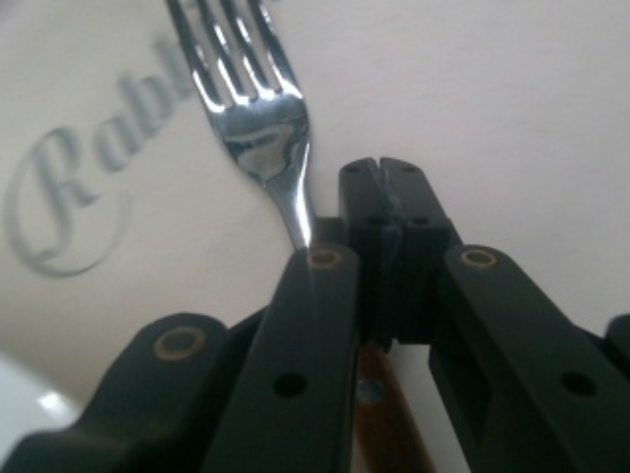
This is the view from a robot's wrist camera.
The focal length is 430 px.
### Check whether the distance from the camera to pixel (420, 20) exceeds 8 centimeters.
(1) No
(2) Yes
(2) Yes

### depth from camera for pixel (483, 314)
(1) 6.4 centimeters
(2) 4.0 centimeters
(1) 6.4 centimeters

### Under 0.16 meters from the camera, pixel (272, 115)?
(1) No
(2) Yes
(2) Yes

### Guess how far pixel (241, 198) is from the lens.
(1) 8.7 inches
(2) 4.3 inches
(2) 4.3 inches

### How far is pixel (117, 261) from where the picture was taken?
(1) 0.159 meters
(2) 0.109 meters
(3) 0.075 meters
(2) 0.109 meters

